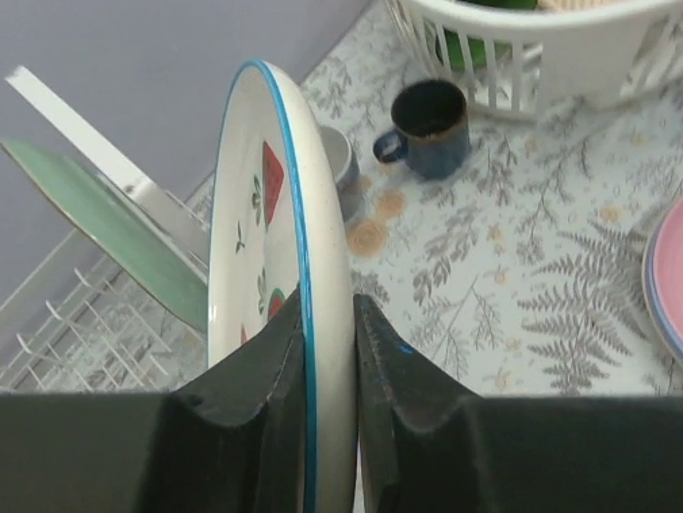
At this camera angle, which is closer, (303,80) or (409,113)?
(409,113)

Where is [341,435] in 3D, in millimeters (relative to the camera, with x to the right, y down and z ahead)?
(0, 36, 108)

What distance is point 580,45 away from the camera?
1.231 ft

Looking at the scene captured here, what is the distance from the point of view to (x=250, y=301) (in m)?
0.241

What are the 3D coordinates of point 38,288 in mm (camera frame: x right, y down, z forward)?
(-278, 30, 482)

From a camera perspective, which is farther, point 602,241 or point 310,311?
point 602,241

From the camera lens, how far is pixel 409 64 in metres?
0.565

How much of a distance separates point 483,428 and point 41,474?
27mm

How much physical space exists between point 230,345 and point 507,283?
27.8 cm

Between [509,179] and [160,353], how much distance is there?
372 mm

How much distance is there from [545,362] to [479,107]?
0.239m

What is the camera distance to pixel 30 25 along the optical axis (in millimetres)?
384

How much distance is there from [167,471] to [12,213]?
51.0 centimetres

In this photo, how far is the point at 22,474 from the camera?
31 mm

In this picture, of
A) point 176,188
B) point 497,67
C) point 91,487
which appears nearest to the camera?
point 91,487

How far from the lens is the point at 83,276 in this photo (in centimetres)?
54.2

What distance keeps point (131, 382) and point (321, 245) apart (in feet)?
1.520

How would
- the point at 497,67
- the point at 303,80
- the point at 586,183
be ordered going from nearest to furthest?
the point at 497,67 → the point at 586,183 → the point at 303,80

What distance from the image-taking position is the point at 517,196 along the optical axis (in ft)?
1.576

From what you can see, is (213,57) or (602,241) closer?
(602,241)

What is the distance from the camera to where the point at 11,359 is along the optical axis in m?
0.529

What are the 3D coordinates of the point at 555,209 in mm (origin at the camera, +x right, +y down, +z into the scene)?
(189, -42, 467)

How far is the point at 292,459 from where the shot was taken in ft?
0.270
